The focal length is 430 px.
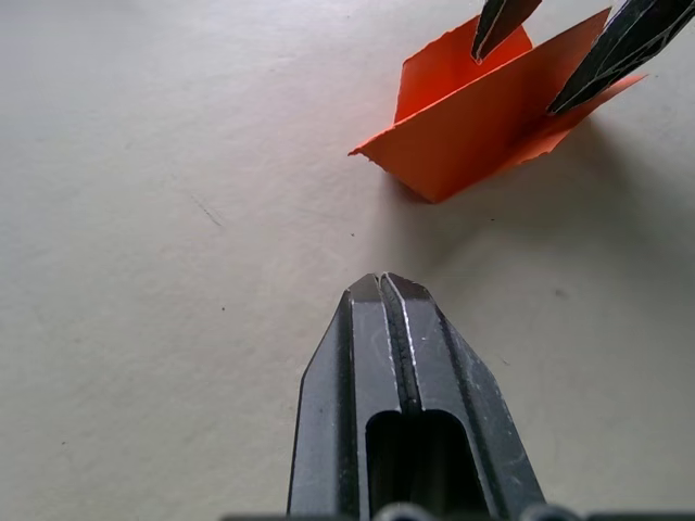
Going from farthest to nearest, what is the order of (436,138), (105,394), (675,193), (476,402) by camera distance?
(675,193) → (436,138) → (105,394) → (476,402)

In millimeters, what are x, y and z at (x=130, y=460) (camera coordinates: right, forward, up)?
(-53, 104, -50)

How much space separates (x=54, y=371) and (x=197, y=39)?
162 millimetres

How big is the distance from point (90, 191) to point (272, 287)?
7.7 centimetres

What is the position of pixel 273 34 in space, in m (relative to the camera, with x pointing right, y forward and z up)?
(-0.037, 0.211, 0.111)

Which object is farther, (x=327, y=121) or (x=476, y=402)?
(x=327, y=121)

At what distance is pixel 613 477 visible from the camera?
0.11m

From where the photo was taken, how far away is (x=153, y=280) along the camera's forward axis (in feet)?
0.43

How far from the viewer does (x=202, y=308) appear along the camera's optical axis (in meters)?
0.13

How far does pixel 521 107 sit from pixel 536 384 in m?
0.09

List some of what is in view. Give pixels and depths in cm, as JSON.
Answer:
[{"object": "nose", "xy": [380, 286], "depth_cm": 8.2}]

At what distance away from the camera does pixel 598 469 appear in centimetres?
11.1

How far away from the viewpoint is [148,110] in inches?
6.97

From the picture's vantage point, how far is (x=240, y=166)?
162 millimetres

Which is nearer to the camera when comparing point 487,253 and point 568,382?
point 568,382

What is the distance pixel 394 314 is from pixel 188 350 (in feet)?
0.24

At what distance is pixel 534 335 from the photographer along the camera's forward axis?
132mm

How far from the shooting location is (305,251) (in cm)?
14.3
